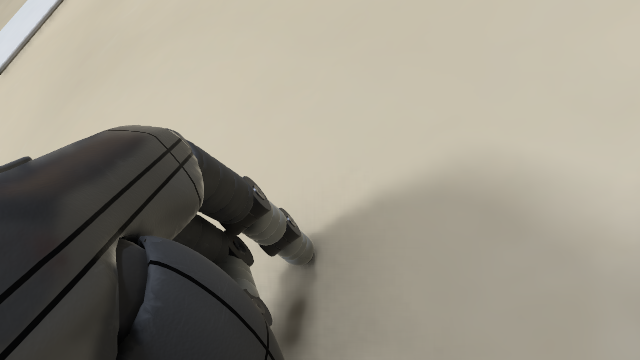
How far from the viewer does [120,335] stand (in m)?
0.071

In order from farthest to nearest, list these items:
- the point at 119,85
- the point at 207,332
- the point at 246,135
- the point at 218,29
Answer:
the point at 119,85 > the point at 218,29 > the point at 246,135 > the point at 207,332

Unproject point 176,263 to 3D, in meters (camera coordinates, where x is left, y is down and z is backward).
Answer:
(0.022, 0.013, -0.077)

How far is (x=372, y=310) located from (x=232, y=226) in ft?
0.163

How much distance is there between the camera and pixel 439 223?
15.8cm

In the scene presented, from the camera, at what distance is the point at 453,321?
0.452ft

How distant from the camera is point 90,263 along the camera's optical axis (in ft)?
0.214

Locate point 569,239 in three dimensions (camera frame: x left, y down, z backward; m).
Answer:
(-0.066, 0.016, -0.133)

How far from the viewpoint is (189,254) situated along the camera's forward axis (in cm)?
8.1

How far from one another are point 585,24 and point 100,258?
17.0cm

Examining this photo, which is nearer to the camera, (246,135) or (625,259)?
(625,259)

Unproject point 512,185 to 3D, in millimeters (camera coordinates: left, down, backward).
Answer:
(-58, 2, -151)

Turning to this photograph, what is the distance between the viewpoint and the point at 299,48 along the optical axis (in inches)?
10.62

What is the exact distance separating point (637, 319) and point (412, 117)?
0.102 meters

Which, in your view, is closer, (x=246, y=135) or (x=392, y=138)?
(x=392, y=138)

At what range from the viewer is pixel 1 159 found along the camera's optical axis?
0.462 metres

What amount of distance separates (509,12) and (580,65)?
0.145 feet

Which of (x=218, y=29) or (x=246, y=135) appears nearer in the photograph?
(x=246, y=135)

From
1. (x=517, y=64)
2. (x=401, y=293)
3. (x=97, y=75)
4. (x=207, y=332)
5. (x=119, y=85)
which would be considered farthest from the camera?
(x=97, y=75)

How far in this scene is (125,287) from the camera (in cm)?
7.2

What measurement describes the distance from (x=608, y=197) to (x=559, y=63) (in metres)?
0.055

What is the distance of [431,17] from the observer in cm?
22.0

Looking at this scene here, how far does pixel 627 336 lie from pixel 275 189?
137 mm
